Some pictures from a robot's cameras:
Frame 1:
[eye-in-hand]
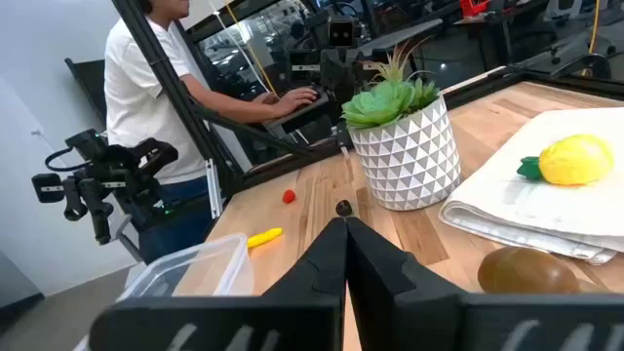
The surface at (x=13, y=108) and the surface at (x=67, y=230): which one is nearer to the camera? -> The surface at (x=13, y=108).
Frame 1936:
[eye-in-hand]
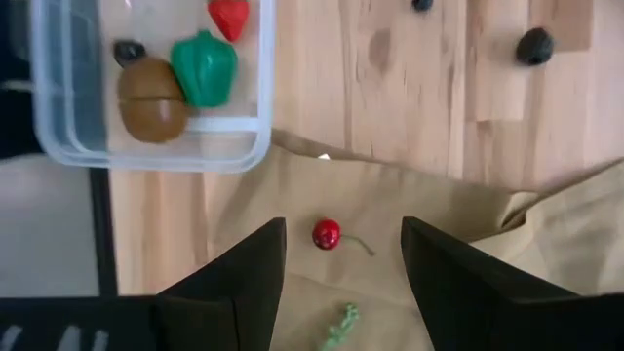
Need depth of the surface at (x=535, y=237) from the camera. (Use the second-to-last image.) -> 11.5 inches.
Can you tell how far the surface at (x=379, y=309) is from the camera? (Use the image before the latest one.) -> 2.6 inches.
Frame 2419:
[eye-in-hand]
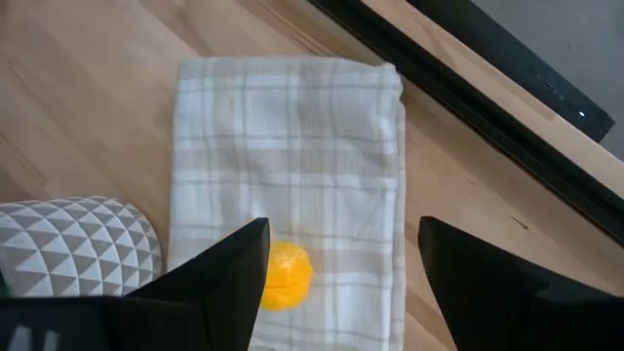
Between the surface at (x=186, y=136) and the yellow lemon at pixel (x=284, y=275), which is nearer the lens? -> The yellow lemon at pixel (x=284, y=275).
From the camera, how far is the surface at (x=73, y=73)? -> 12.8 inches.
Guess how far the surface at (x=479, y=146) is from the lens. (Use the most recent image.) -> 9.4 inches.
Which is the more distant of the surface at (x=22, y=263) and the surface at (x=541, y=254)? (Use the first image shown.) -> The surface at (x=22, y=263).
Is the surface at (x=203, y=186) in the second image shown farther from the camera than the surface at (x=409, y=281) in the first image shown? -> Yes.
